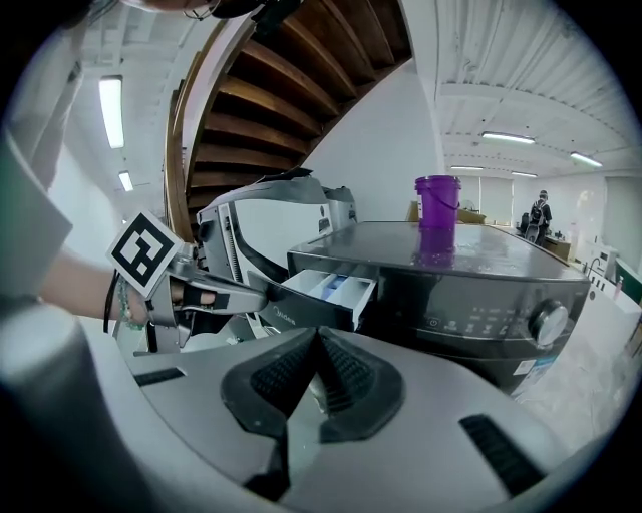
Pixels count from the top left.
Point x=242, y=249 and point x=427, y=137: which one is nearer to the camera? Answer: point x=242, y=249
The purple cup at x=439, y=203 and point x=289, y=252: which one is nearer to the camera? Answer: point x=289, y=252
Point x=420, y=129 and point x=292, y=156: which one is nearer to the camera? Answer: point x=420, y=129
